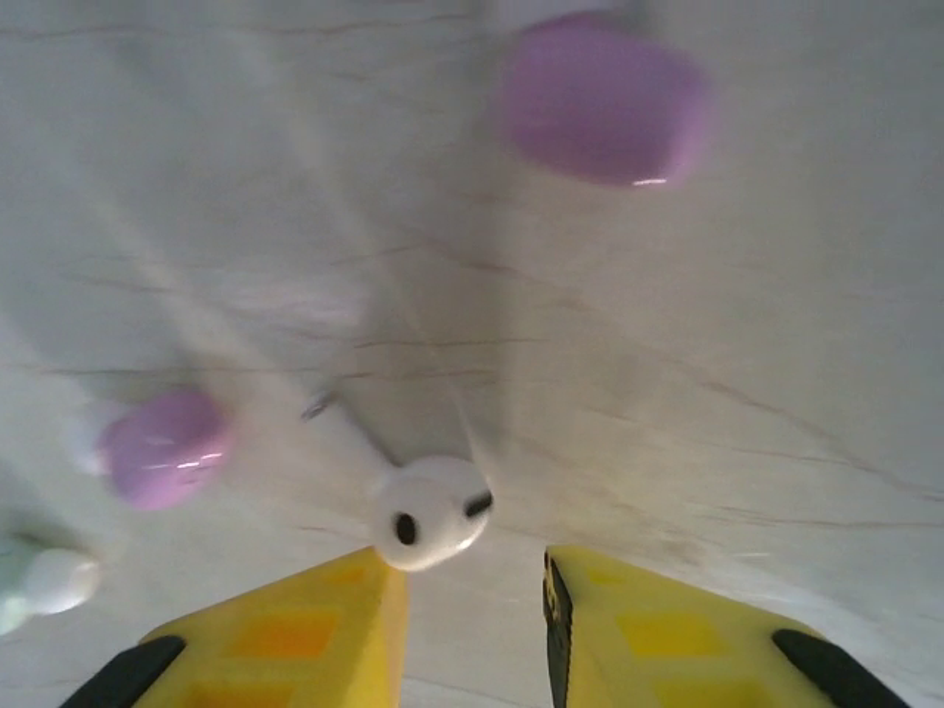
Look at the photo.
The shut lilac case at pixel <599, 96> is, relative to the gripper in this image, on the right.
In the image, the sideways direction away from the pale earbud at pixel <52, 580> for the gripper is right.
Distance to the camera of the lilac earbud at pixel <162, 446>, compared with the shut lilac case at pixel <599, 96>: farther.
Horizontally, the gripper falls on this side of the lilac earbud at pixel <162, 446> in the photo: right
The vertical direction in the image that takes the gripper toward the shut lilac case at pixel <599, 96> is up.
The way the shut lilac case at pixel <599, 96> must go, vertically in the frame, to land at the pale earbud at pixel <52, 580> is down.
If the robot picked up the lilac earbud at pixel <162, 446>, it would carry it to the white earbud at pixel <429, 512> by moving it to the right in the frame.
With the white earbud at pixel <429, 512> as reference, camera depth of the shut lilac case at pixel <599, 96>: closer.
